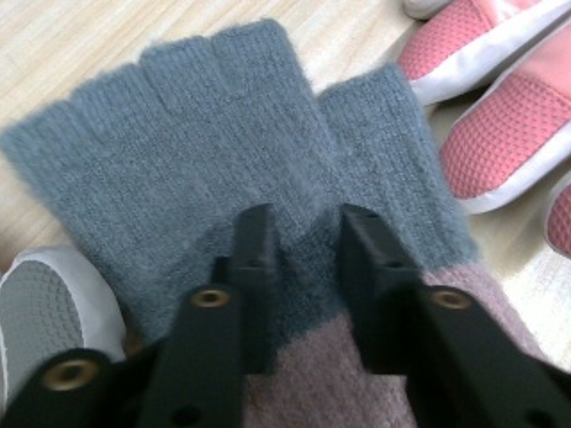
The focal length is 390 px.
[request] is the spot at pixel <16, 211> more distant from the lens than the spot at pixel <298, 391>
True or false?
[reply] true
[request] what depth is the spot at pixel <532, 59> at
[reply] 105mm
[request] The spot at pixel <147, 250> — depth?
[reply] 96mm
